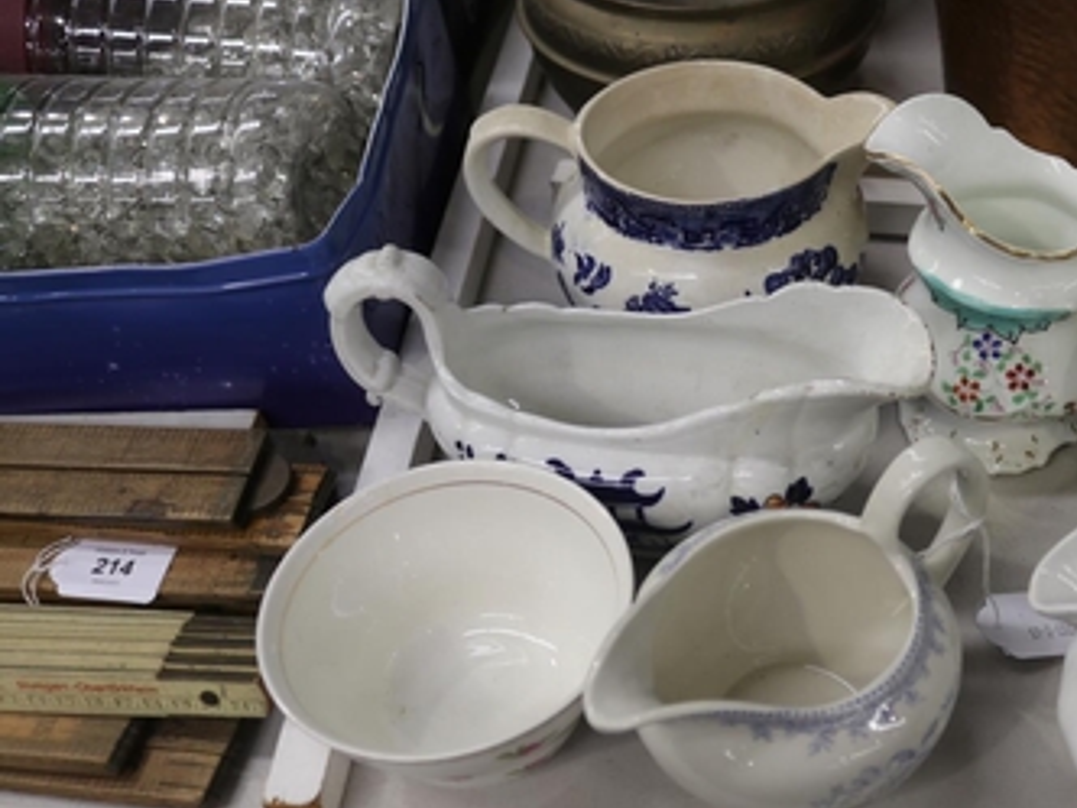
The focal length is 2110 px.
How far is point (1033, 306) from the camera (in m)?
0.725
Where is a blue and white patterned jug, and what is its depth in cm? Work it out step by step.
Position in the image: (692, 186)
Edges: (471, 196), (861, 173)
Size in the image = √((861 − 471)² + (196 − 173)²) = 391 px
True size ≈ 14.2 cm
Depth = focal length × true size / size in the image = 2110 × 14.2 / 391 = 76.6 cm
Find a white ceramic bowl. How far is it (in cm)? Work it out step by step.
Position in the image: (446, 621)
Edges: (270, 692), (624, 543)
Size in the image = √((624 − 270)² + (692 − 543)²) = 384 px
True size ≈ 13.1 cm
Depth = focal length × true size / size in the image = 2110 × 13.1 / 384 = 72.0 cm
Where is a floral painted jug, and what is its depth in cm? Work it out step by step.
Position in the image: (1013, 274)
Edges: (1007, 131), (1026, 468)
Size in the image = √((1026 − 1007)² + (468 − 131)²) = 338 px
True size ≈ 12.0 cm
Depth = focal length × true size / size in the image = 2110 × 12.0 / 338 = 74.9 cm
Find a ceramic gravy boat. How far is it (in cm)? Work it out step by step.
Position in the image: (643, 391)
Edges: (338, 358), (916, 391)
Size in the image = √((916 − 338)² + (391 − 358)²) = 579 px
True size ≈ 19.7 cm
Depth = focal length × true size / size in the image = 2110 × 19.7 / 579 = 71.8 cm
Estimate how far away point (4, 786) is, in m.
0.710
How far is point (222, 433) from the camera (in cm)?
76.1
